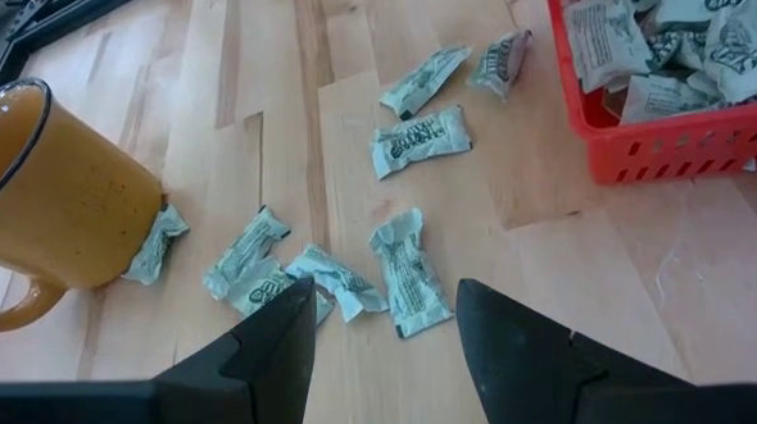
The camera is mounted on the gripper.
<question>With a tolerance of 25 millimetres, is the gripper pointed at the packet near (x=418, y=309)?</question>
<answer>no</answer>
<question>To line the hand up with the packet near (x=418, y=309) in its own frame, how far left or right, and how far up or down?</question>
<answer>right 21 millimetres and down 45 millimetres</answer>
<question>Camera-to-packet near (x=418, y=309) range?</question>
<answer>187 millimetres</answer>
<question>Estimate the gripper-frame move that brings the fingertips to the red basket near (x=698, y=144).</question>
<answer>right 112 millimetres, up 32 millimetres and forward 49 millimetres</answer>
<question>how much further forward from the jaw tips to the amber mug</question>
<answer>115 millimetres</answer>
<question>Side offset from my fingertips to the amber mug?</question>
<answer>left 173 millimetres</answer>
